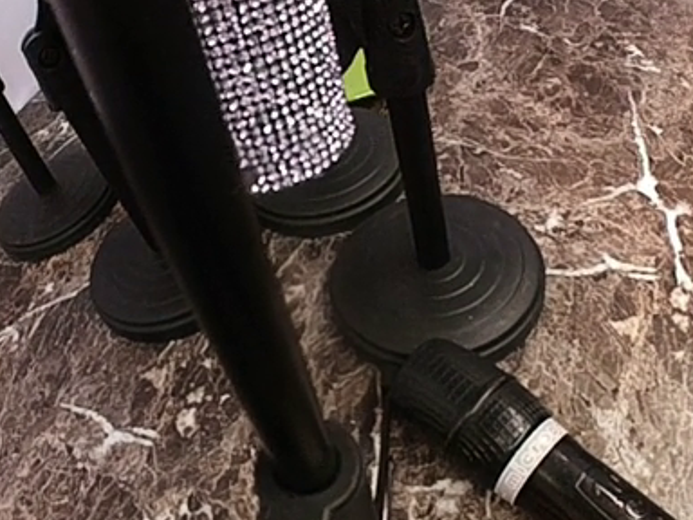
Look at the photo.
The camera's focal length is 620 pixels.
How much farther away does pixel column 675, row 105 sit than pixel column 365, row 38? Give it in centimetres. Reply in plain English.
The additional distance from the camera to pixel column 675, row 105, beyond pixel column 365, row 38, is 17.0 cm.
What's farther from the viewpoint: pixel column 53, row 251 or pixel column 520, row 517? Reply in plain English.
From the camera's viewpoint, the farther of pixel column 53, row 251 and pixel column 520, row 517 is pixel column 53, row 251.
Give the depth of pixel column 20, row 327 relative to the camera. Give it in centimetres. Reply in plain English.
The camera is separated from pixel column 20, row 327 by 36.4 cm.
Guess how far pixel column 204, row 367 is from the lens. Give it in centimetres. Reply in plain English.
The range from the camera to pixel column 204, row 367 is 31.7 cm.
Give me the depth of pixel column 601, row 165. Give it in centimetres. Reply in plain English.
The distance between the camera and pixel column 601, row 165 comes out to 35.8 cm.
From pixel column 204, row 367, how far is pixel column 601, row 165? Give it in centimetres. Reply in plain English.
The actual distance between pixel column 204, row 367 and pixel column 601, row 165 is close to 26.2 cm.
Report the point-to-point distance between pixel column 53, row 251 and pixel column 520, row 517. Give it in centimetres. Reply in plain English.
distance from pixel column 53, row 251 to pixel column 520, row 517 is roughly 34.5 cm
